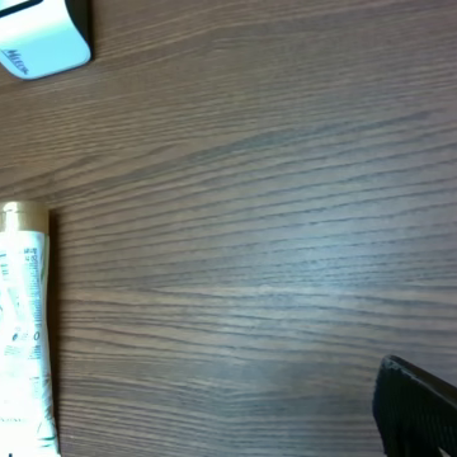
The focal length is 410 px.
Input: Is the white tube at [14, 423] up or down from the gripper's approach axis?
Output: It's down.
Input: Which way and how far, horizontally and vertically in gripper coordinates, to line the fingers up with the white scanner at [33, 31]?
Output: You'd move 122mm left and 78mm up.
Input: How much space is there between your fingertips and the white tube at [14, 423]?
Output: Close to 270mm.
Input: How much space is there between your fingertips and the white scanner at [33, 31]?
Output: Close to 350mm.
